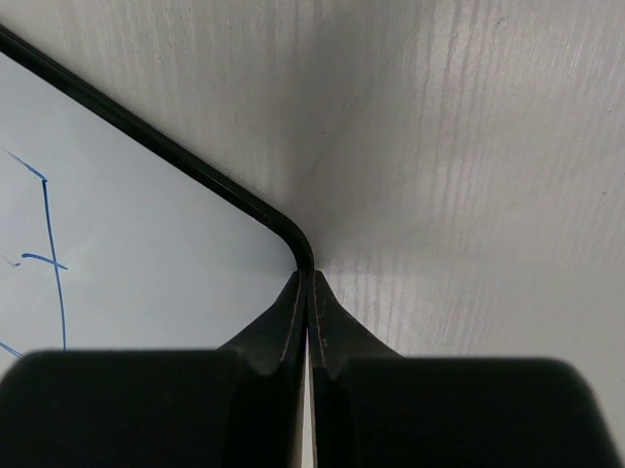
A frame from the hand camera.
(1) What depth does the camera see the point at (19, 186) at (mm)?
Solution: 155 mm or so.
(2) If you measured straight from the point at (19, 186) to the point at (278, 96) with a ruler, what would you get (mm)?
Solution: Around 110 mm.
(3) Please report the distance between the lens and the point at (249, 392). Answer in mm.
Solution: Looks like 41 mm.
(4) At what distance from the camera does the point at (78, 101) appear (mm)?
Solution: Close to 136 mm.
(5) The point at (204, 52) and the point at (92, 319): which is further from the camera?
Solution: It would be the point at (92, 319).
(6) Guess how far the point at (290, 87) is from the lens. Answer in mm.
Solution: Around 127 mm.
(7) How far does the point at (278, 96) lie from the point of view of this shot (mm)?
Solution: About 129 mm from the camera.
